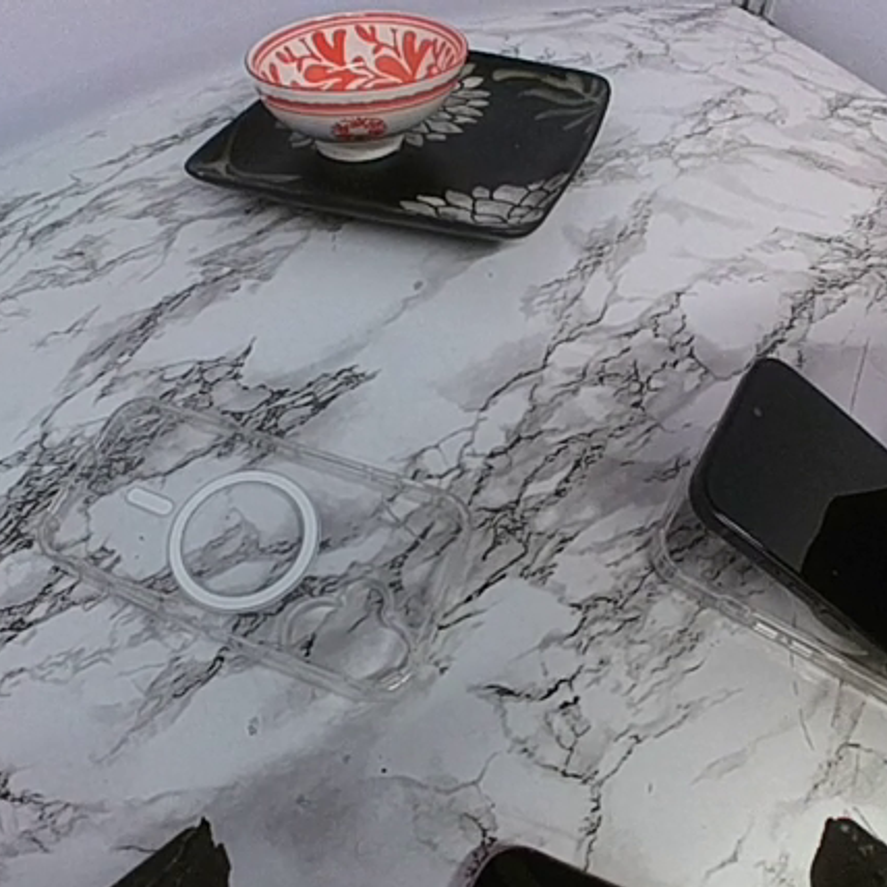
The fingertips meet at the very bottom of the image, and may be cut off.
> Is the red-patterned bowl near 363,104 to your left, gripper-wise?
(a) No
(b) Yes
b
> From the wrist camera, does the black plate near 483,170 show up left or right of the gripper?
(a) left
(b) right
a
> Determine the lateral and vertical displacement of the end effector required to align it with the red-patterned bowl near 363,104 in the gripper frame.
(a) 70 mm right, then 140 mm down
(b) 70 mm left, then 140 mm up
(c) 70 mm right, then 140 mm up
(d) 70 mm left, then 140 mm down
b
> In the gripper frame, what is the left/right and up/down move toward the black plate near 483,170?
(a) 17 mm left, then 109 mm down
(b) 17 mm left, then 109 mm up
b
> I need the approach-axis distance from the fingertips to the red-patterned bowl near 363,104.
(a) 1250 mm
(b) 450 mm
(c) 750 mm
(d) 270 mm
d
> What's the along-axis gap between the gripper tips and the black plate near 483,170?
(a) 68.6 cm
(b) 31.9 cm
b
